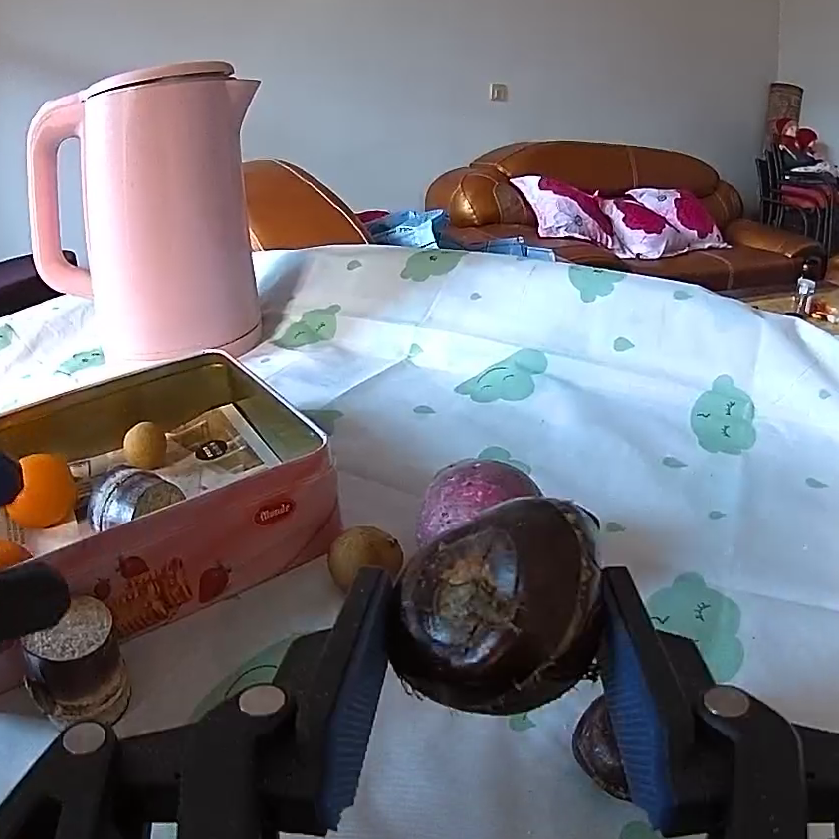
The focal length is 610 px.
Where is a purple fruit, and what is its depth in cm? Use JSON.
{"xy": [467, 488], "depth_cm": 22.4}
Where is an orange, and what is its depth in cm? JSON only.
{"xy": [46, 497], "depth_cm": 24.0}
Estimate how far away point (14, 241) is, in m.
1.777
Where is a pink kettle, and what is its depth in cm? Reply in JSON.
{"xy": [168, 277], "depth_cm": 38.9}
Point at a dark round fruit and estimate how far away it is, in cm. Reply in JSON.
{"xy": [494, 627], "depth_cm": 9.7}
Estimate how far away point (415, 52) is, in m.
2.406
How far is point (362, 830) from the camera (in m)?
0.143
